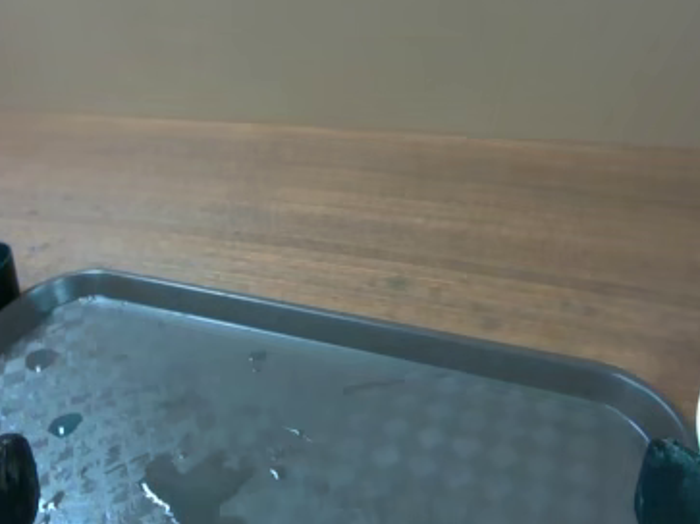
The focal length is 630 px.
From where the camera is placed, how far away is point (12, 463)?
0.289 ft

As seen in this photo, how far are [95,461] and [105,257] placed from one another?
205mm

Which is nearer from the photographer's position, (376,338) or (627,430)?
(627,430)

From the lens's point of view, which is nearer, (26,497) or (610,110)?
(26,497)

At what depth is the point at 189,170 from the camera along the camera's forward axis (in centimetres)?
60.2

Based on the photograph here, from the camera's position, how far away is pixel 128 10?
0.667 m

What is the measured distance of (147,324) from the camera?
0.402 meters

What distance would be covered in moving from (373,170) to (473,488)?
34.0 cm

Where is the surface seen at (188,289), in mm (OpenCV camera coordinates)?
(-106, 18, 410)

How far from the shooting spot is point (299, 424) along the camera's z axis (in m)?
0.324

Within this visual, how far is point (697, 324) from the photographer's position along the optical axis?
36.8 cm

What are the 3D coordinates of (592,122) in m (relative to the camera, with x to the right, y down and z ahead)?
(0.224, -0.129, 0.575)

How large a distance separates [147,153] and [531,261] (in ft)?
1.363

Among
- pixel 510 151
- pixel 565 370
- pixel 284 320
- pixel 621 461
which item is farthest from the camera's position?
pixel 510 151

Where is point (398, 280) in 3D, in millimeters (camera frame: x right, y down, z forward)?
(32, 12, 427)

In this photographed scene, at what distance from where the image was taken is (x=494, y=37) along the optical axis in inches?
22.06

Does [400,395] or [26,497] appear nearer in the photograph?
[26,497]

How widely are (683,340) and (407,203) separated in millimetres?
229

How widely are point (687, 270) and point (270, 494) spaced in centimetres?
30.0

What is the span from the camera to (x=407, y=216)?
49.5 cm

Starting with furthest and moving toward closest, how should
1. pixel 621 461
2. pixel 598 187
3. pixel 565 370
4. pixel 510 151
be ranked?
pixel 510 151 → pixel 598 187 → pixel 565 370 → pixel 621 461

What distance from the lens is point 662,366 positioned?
1.124 ft

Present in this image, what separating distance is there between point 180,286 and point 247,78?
334 millimetres
